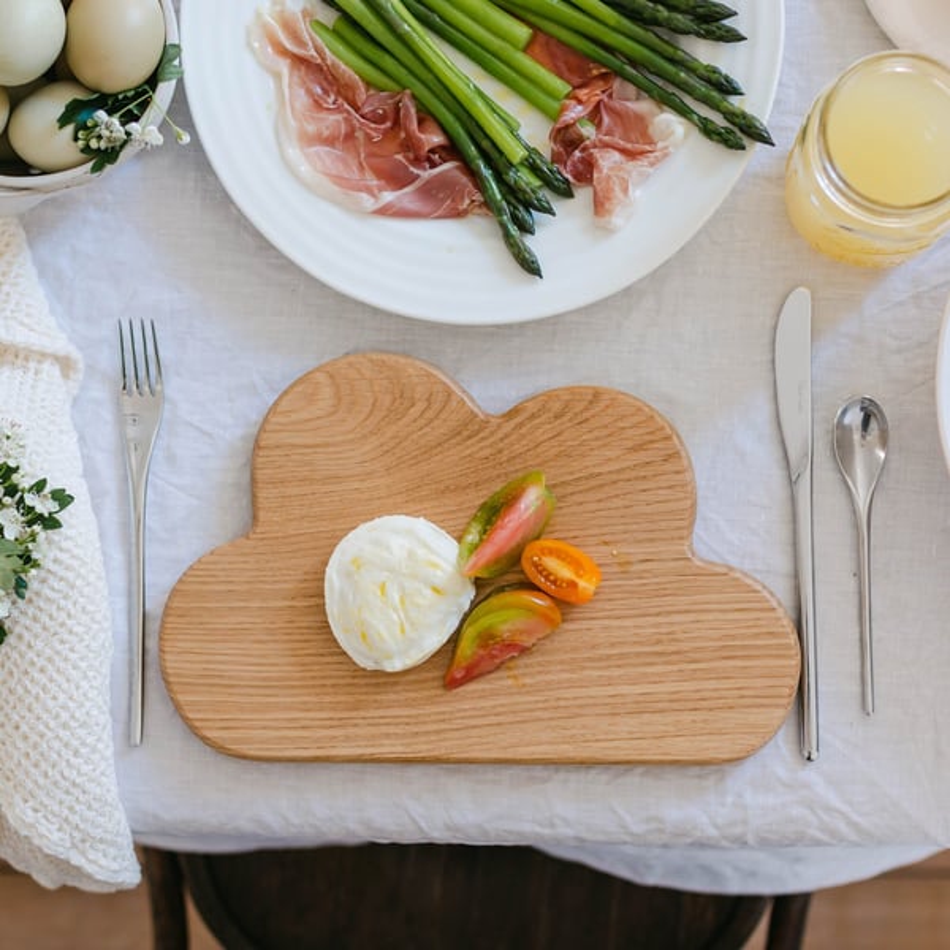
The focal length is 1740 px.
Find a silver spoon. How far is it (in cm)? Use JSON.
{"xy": [863, 482], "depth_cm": 81.0}
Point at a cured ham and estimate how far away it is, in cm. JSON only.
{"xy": [605, 132], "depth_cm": 82.1}
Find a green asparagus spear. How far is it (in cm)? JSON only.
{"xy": [455, 136], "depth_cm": 82.5}
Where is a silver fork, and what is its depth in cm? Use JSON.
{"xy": [138, 459], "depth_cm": 82.6}
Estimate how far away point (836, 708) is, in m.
0.804
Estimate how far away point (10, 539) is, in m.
0.767
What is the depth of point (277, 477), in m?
0.814
